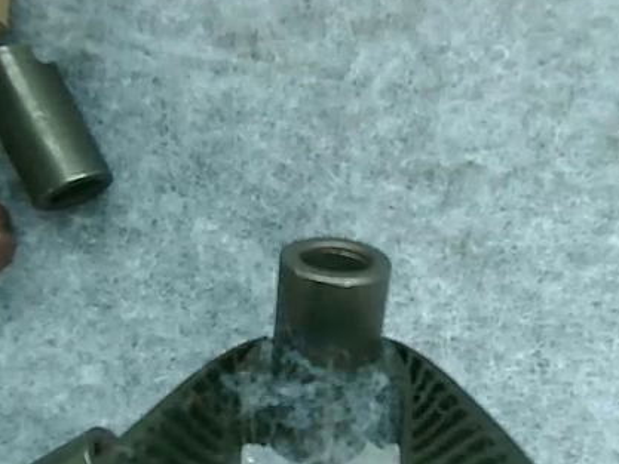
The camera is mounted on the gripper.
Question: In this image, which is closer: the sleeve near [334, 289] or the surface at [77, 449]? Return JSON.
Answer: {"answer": "sleeve near [334, 289]"}

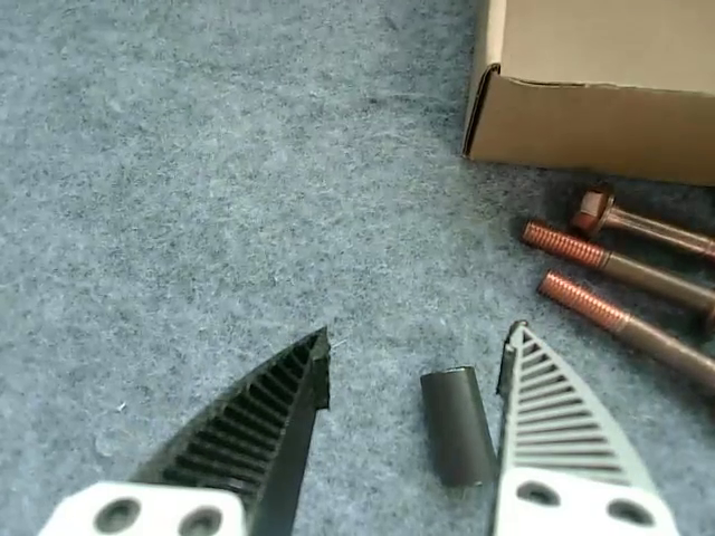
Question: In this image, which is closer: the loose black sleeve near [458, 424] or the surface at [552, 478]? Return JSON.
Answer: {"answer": "surface at [552, 478]"}

